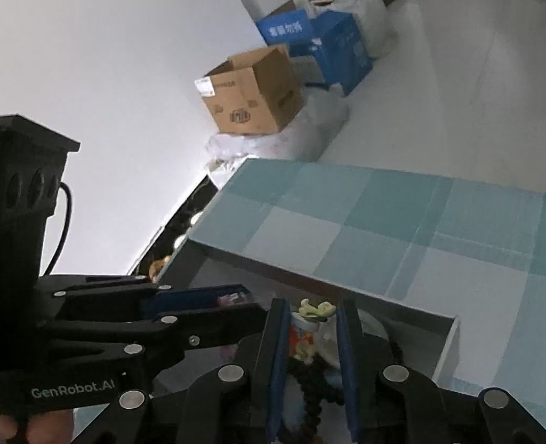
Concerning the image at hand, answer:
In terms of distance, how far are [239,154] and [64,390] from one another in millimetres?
961

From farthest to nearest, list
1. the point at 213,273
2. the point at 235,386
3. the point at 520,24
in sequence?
the point at 520,24 → the point at 213,273 → the point at 235,386

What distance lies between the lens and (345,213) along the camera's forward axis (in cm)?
25.3

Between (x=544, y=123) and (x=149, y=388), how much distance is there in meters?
1.013

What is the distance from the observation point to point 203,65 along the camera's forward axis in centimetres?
101.8

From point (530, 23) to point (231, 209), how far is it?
1636 mm

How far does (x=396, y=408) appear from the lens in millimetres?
65

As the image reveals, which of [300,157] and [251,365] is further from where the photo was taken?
[300,157]

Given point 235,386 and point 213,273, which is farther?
point 213,273

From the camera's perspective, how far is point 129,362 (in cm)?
9.7

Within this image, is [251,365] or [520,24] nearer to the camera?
[251,365]

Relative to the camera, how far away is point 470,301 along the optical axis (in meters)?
0.162

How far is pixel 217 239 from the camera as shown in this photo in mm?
306

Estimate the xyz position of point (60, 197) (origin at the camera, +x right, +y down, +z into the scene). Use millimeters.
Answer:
(-638, -73, 831)

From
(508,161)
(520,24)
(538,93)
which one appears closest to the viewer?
(508,161)

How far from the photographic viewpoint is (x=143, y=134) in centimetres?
95.6

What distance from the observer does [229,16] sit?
3.320 ft

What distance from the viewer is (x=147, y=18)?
83.8cm

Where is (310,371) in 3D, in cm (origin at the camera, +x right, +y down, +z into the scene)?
(1.8, 7.8, 15.9)

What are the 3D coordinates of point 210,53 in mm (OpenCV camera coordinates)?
(-231, -578, 1018)

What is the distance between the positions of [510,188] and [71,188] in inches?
40.22

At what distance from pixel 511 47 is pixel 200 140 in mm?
1263

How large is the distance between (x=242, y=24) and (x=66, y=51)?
64.3 cm
